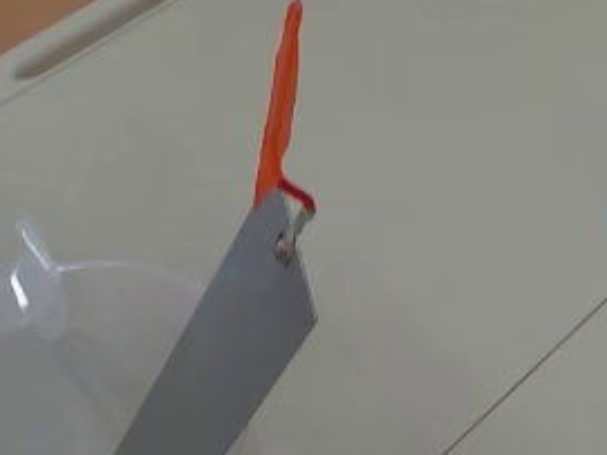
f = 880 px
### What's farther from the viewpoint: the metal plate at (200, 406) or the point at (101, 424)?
The point at (101, 424), it's more distant.

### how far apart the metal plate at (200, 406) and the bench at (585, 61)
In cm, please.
That's roughly 25.0 centimetres.

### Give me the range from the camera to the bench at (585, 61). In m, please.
I'd estimate 0.376 metres.

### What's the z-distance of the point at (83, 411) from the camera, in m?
0.282 metres.

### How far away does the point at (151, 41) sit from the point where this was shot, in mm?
Roughly 418 millimetres from the viewpoint.

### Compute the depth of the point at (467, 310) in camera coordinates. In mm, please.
About 315 millimetres from the camera.

